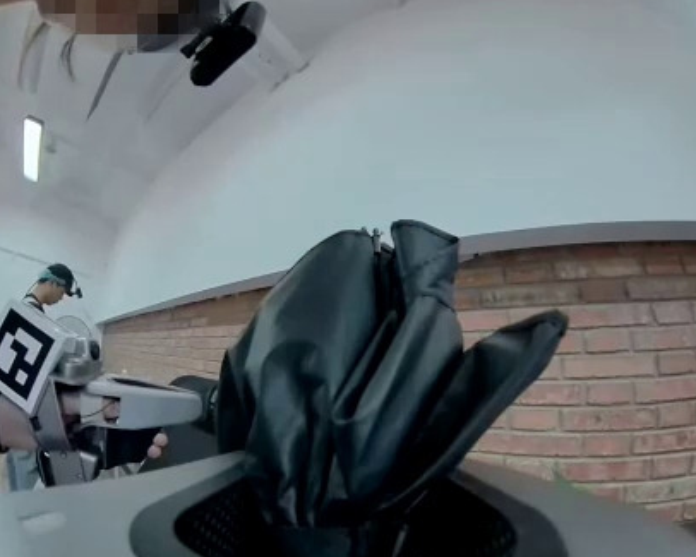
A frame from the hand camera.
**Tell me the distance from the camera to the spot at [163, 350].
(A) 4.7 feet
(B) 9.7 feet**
(A)

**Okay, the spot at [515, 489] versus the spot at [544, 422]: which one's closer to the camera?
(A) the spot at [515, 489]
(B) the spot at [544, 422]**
(A)

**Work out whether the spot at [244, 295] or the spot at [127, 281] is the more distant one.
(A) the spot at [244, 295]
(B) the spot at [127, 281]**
(B)

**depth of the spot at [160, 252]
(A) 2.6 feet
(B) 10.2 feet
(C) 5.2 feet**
(C)

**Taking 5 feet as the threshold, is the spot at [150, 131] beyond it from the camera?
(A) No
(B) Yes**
(B)

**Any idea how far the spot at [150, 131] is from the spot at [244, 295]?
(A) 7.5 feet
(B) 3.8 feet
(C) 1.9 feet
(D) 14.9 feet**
(A)

